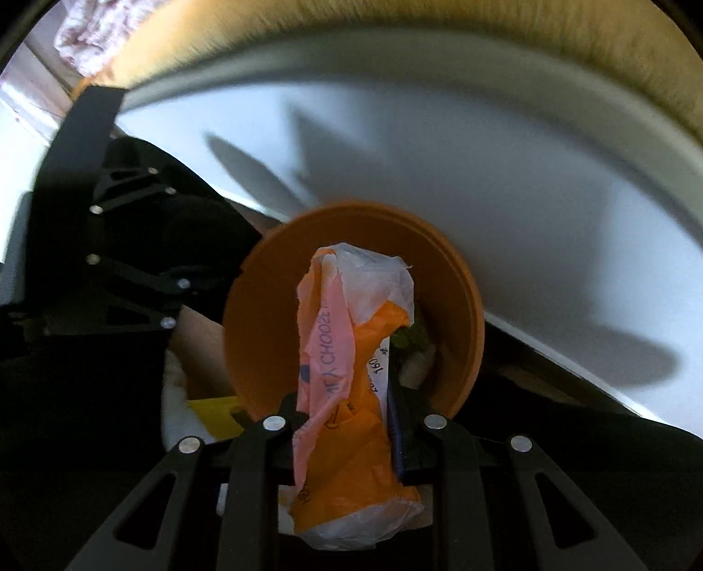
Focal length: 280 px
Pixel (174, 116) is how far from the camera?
11.4 in.
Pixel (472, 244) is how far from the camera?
9.1 in.
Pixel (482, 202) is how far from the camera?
7.0 in.
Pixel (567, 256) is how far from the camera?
6.2 in.
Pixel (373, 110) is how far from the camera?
6.2 in.
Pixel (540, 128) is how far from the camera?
3.8 in.
